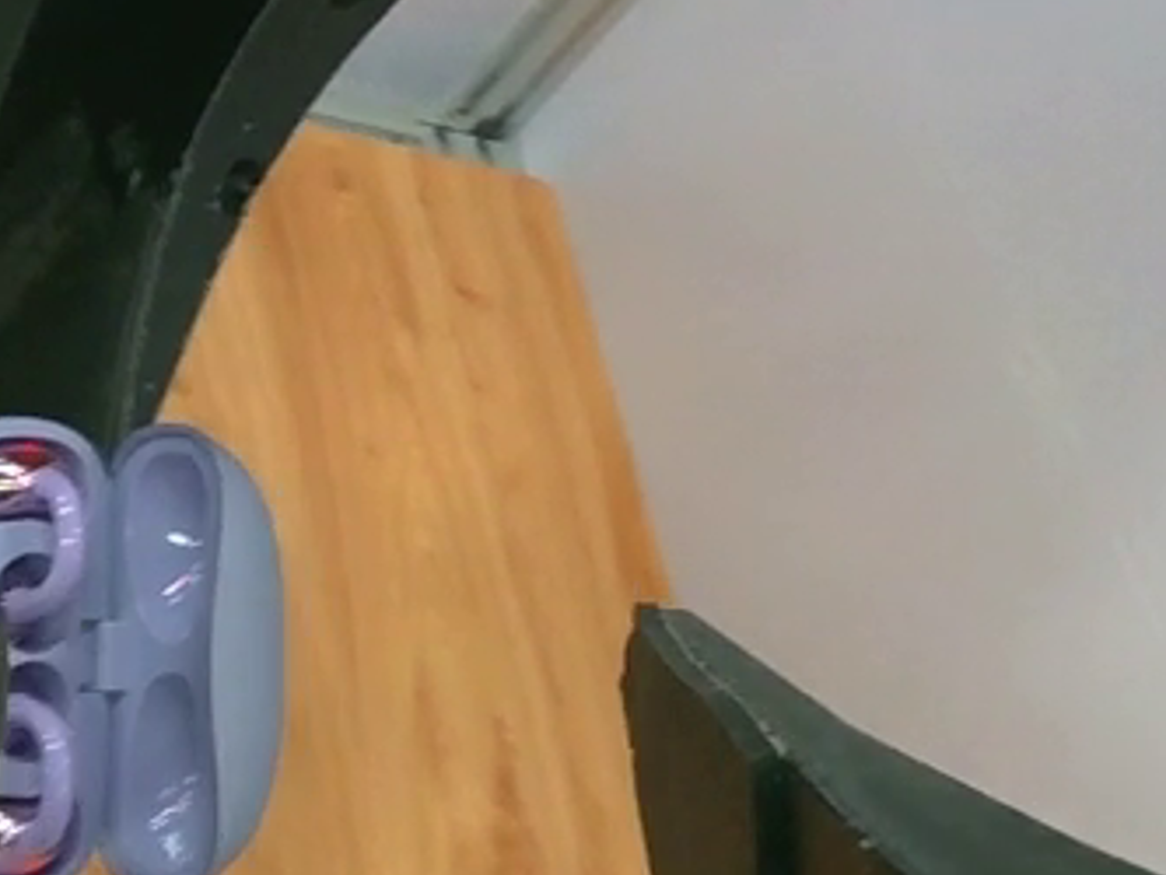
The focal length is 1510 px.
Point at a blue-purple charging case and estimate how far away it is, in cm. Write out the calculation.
Location: (155, 663)
Edges: (103, 463), (103, 859)
Size in pixels = 859 − 463 = 396 px
True size ≈ 5.1 cm
Distance = focal length × true size ÷ size in pixels = 1510 × 5.1 ÷ 396 = 19.4 cm
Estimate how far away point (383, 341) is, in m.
0.763
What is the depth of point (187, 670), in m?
0.192
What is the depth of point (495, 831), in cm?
65.2
